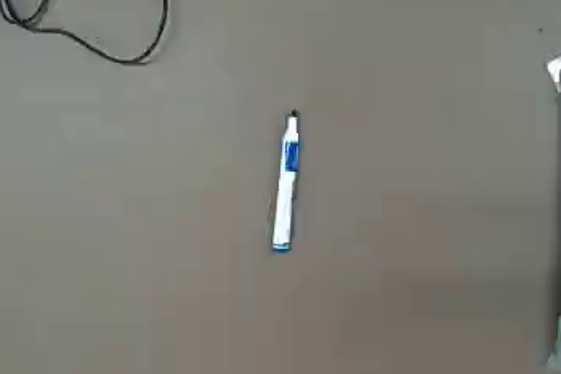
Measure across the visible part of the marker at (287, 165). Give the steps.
Physical size ≈ 13.6 cm
Edges: (280, 251), (293, 111)
Size in pixels = √((293 − 280)² + (251 − 111)²) = 141 px
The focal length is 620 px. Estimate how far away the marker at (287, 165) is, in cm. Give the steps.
Depth = focal length × physical size / size in pixels = 620 × 13.6 / 141 = 59.8 cm
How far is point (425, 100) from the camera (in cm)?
59.1
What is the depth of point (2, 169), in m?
0.615
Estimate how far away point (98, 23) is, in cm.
59.4
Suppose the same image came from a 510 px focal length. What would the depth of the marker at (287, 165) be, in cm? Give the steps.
Depth = focal length × physical size / size in pixels = 510 × 13.6 / 141 = 49.2 cm
